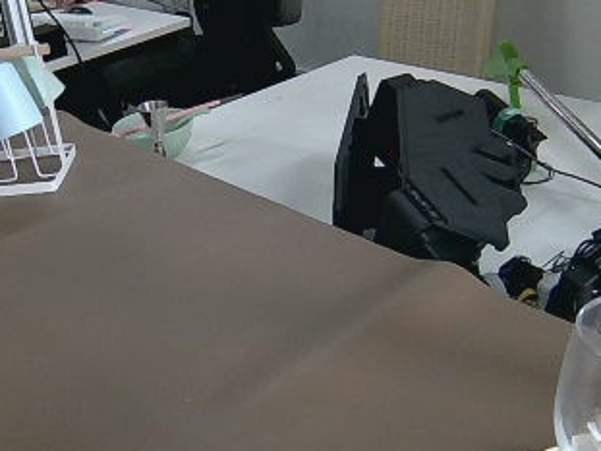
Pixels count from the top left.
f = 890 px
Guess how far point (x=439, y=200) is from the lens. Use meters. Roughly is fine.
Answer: about 0.94 m
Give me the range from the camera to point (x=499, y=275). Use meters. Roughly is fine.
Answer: about 0.98 m
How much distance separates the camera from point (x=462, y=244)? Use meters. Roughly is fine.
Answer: about 0.95 m
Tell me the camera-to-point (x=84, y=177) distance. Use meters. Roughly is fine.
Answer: about 1.16 m
